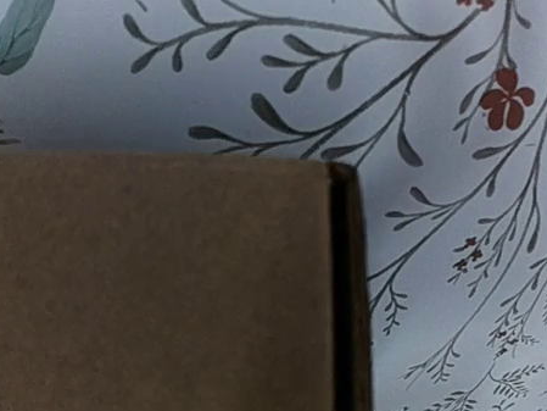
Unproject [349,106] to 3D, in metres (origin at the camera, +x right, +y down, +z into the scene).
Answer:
(0.016, -0.021, 0.088)

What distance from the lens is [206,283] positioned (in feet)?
0.222

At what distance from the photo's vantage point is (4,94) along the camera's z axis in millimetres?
83

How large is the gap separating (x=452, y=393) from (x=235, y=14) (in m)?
0.169

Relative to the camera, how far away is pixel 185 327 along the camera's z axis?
6.5 cm

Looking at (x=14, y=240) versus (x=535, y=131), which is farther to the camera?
(x=535, y=131)

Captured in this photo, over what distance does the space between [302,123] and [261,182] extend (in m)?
0.021

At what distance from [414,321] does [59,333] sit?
0.354 ft

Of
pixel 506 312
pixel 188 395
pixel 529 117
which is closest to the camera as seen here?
pixel 188 395

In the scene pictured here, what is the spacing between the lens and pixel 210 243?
7.0 centimetres

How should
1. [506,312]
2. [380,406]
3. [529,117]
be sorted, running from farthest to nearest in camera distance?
1. [380,406]
2. [506,312]
3. [529,117]

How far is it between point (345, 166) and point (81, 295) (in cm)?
6.2

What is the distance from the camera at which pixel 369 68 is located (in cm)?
8.3

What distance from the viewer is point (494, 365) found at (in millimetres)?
148

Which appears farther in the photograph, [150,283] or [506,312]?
[506,312]

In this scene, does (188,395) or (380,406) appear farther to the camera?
(380,406)

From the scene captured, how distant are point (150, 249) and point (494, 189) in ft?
0.282

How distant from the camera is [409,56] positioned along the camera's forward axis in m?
0.081

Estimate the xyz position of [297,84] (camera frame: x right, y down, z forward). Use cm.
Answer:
(0.5, -2.5, 8.5)

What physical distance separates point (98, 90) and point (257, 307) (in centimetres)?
5.8

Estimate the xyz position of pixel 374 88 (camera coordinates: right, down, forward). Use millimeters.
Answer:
(22, -25, 85)

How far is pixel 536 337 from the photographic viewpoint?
13.9cm

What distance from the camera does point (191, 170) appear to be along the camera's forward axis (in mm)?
75
